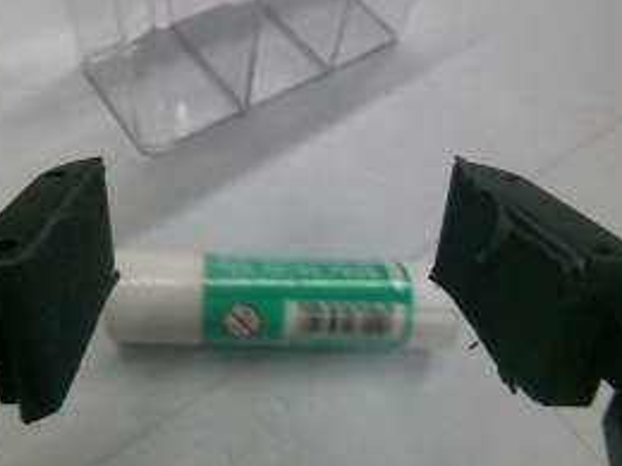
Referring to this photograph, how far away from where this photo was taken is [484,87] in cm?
22.7

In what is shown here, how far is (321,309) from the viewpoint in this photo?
0.457 ft

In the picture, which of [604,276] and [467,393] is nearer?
[604,276]

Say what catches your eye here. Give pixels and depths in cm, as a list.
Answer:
- tube [297,302]: 13.8 cm
- organiser [249,53]: 19.9 cm

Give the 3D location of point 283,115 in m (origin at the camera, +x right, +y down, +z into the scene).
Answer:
(-0.011, -0.045, 0.201)

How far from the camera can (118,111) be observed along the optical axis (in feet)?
0.62

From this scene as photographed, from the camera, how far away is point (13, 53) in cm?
19.3

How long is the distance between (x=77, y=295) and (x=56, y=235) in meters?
0.01

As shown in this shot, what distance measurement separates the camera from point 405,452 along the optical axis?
14.6 cm

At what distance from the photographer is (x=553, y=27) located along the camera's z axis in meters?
0.25

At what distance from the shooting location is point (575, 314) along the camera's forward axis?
0.269ft

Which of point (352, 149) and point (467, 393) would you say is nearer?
point (467, 393)

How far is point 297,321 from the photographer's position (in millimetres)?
138

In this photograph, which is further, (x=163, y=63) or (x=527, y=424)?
(x=163, y=63)

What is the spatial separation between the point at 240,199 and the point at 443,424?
0.309ft

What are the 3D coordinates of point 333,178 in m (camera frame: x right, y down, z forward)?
(0.008, -0.020, 0.190)

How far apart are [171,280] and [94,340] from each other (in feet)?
0.11

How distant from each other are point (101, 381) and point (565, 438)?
13.3 cm
